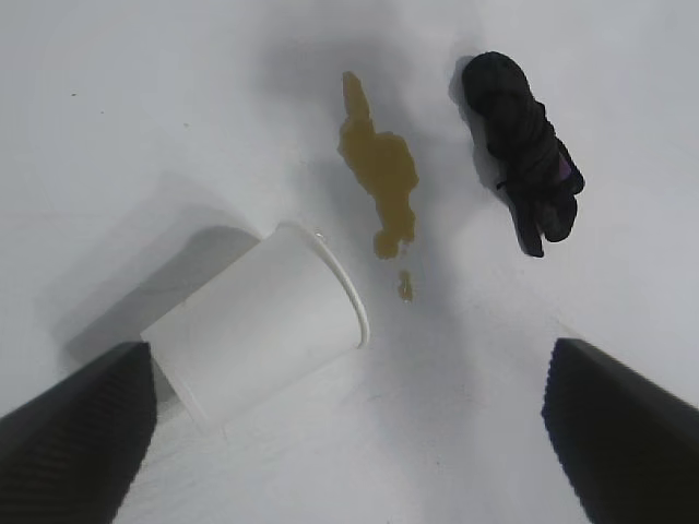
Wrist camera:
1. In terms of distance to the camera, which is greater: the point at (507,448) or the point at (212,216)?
the point at (507,448)
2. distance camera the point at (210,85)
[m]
0.290 m
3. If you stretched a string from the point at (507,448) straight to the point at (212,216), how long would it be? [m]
0.252 m
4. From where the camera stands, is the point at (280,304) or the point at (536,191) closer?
the point at (280,304)
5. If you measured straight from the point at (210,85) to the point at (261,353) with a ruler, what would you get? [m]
0.144 m
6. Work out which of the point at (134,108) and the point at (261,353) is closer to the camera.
the point at (261,353)
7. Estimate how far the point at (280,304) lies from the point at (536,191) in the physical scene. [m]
0.220 m
